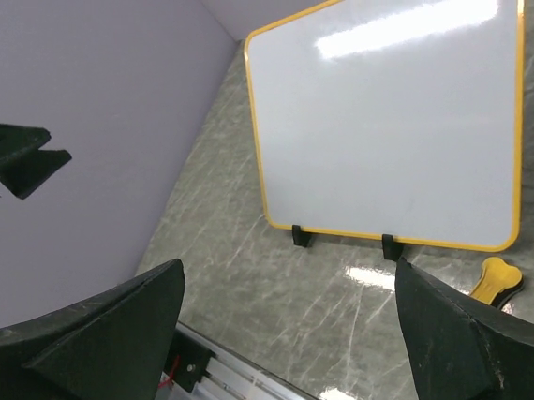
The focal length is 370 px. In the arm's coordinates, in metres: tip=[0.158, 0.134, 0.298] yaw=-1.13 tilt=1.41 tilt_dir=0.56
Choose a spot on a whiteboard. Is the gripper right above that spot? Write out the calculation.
Whiteboard: pixel (385, 100)
Where the gripper would land: (484, 356)
Offset right in the picture ≈ -0.017 m
Offset up in the picture ≈ 0.256 m
Picture right, in the arm's axes = (cos(yaw), sin(yaw)) = (cos(-1.13), sin(-1.13)) = (0.427, -0.904)
Picture up, in the arm's axes = (-sin(yaw), cos(yaw)) = (0.904, 0.427)
Move = offset right · picture right + offset up · picture up = -0.017 · (0.427, -0.904) + 0.256 · (0.904, 0.427) = (0.224, 0.125) m
New position = tip + move = (0.158, 0.134) + (0.224, 0.125) = (0.382, 0.259) m
Length of the move = √(0.224² + 0.125²) = 0.257 m
Lined up (within 0.02 m)? 0.257 ≥ 0.02, so no
